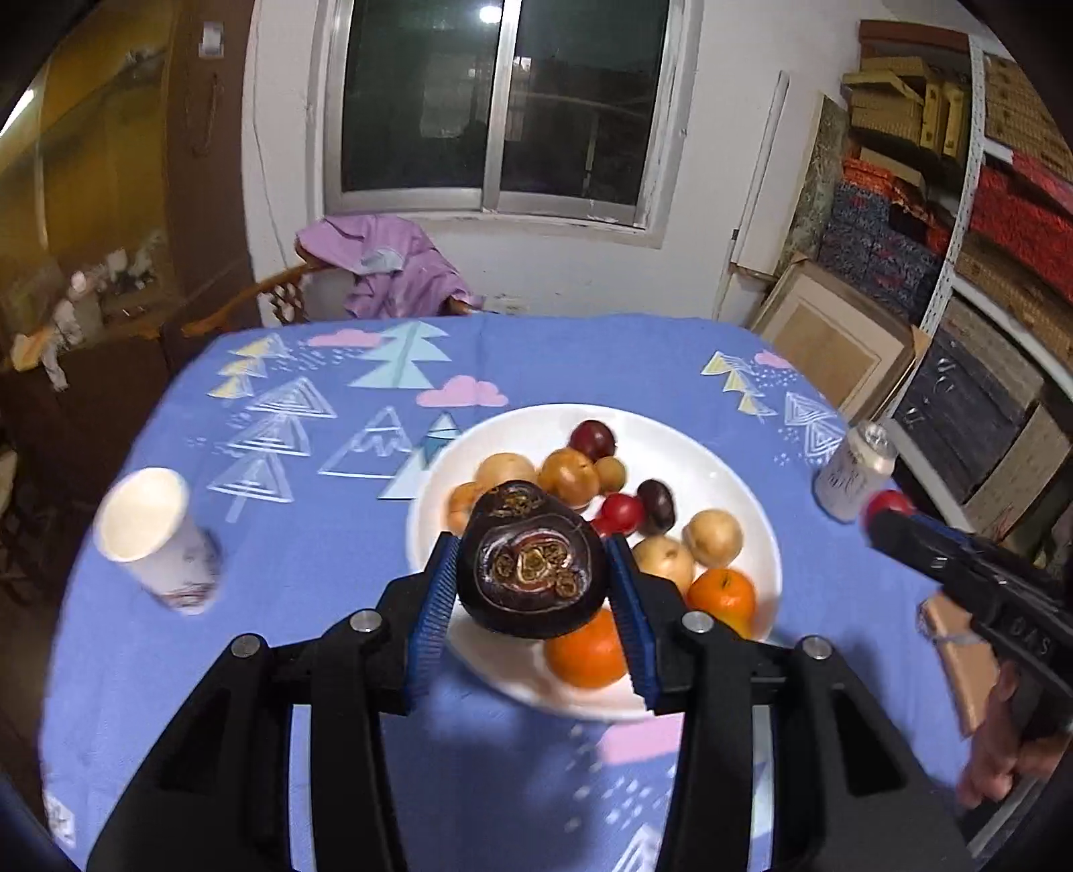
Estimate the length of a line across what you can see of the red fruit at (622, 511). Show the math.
Actual span: about 3.1 cm
Edge pixels: (605, 497), (639, 525)
Span in pixels = sqrt((639 - 605)^2 + (525 - 497)^2) = 44 px
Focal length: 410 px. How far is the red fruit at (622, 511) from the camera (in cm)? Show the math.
Depth = focal length * actual span / span in pixels = 410 * 3.1 / 44 = 28.9 cm
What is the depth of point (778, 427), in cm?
43.2
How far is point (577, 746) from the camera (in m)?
0.183
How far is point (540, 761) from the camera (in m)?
0.174
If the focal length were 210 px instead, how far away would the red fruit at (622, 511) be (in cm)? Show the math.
Depth = focal length * actual span / span in pixels = 210 * 3.1 / 44 = 14.8 cm
